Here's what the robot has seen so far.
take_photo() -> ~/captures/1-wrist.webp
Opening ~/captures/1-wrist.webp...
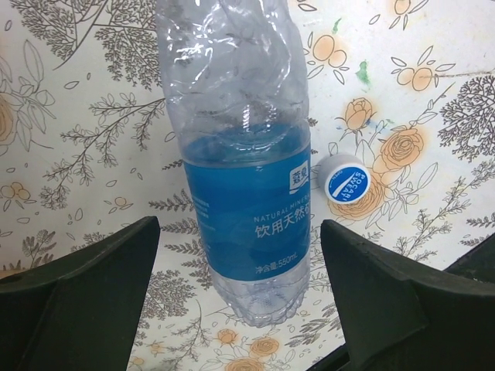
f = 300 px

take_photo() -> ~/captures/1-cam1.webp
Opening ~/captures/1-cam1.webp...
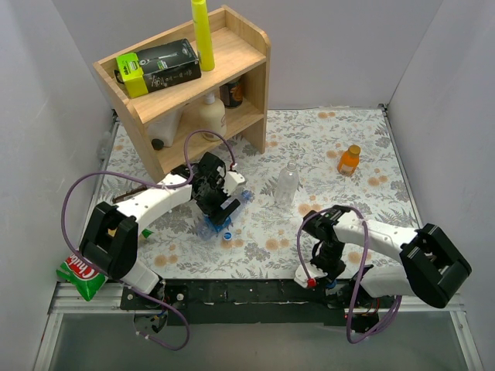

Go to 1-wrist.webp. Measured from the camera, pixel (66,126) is 6.9 inches away.
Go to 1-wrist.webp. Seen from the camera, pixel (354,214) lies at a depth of 8.5 inches.
